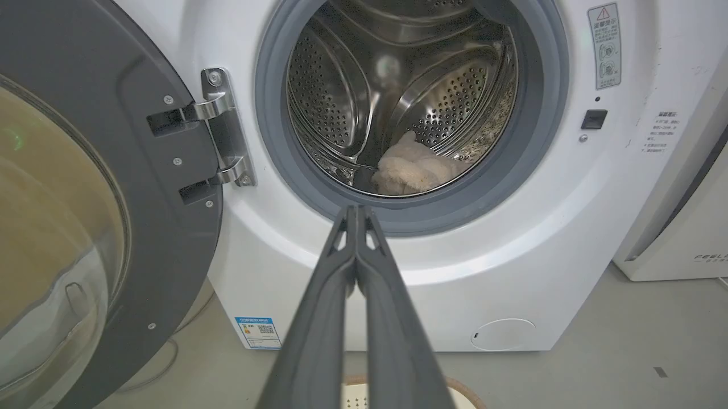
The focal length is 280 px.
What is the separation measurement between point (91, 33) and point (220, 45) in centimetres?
10.6

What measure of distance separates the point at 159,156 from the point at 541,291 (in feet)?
1.757

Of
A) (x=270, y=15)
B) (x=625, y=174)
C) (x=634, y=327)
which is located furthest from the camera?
(x=634, y=327)

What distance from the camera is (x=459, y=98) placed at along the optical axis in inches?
26.48

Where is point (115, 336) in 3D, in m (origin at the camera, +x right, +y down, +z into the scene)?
(-0.258, 0.146, 0.284)

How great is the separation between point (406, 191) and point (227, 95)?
0.309 m

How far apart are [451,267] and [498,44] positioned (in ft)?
1.658

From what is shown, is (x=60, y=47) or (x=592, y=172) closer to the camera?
(x=60, y=47)

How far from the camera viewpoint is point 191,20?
0.843ft

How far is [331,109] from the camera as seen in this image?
70.8 centimetres

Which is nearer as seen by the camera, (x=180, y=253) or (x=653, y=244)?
(x=180, y=253)

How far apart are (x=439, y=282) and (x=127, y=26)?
45.6 centimetres

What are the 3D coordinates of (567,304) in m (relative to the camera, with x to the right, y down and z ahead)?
(0.341, 0.176, 0.448)

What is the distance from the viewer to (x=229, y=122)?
0.316 metres

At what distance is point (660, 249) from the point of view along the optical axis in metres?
0.602

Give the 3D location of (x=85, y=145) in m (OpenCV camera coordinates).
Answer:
(-0.220, -0.042, 0.216)

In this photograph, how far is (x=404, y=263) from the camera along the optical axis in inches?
17.03

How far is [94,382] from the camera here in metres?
0.284

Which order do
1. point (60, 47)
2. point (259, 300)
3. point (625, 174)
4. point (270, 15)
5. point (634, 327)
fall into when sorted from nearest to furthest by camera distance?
1. point (60, 47)
2. point (270, 15)
3. point (625, 174)
4. point (259, 300)
5. point (634, 327)

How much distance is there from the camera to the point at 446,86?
0.661 metres

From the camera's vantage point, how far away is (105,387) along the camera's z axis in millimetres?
295

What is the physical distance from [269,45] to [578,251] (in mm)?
468

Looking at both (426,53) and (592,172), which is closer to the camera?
(592,172)
